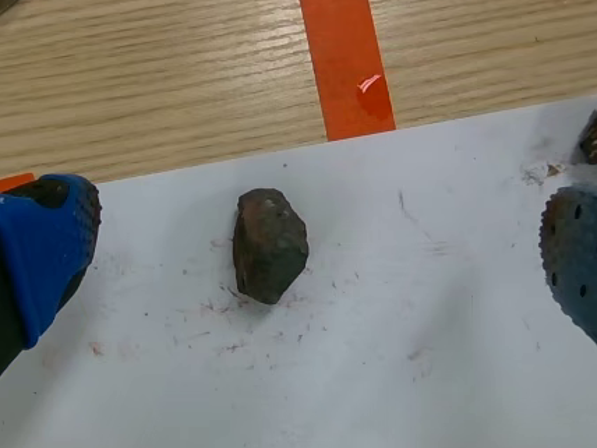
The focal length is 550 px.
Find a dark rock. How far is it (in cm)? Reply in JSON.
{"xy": [271, 251], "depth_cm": 12.7}
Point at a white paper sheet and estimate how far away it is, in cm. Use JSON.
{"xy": [419, 381], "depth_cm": 15.0}
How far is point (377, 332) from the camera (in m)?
0.15
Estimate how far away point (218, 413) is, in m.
0.15
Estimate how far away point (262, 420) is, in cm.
14.6
